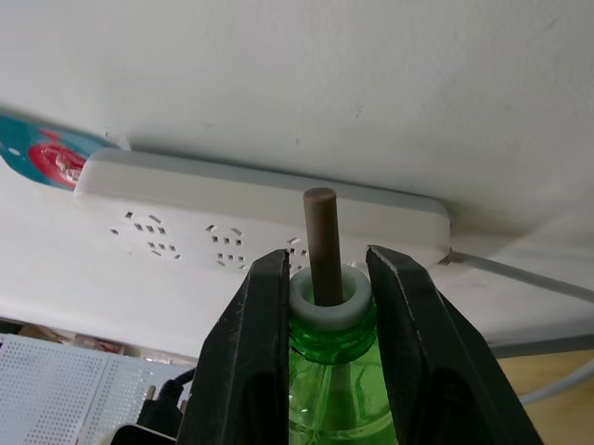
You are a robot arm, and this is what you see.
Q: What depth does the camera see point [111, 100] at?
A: 15.6 cm
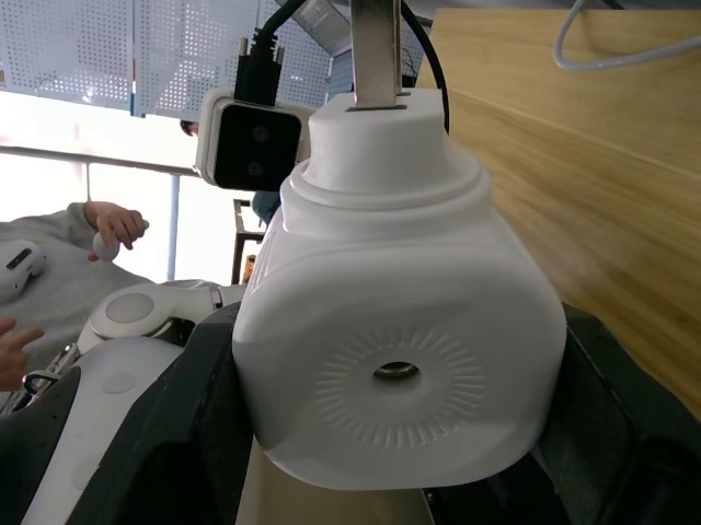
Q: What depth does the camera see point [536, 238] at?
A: 41.5 cm
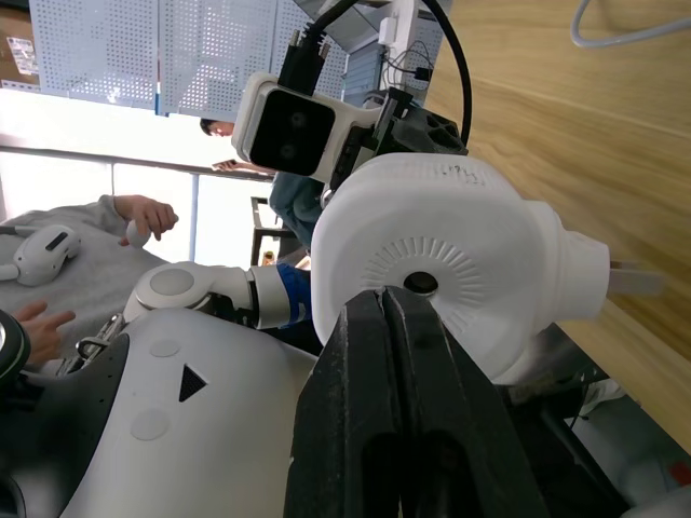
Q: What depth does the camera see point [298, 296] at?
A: 42.8 cm
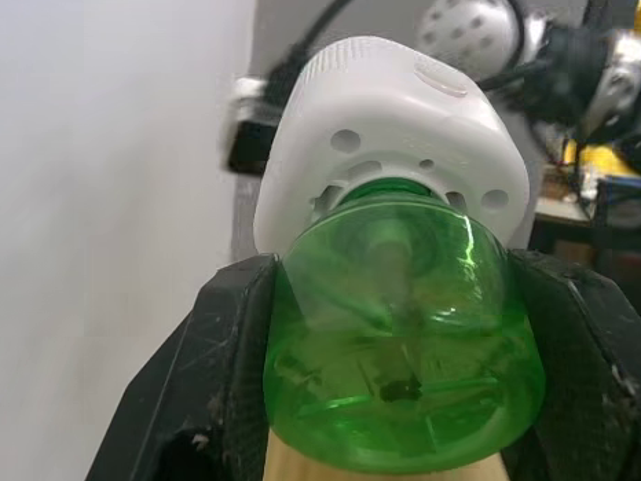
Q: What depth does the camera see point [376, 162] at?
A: 10.8 cm
